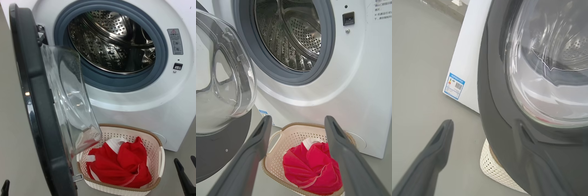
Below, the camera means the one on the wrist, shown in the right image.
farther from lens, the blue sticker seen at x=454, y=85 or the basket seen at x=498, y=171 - The blue sticker.
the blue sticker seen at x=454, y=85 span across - 2.8 in.
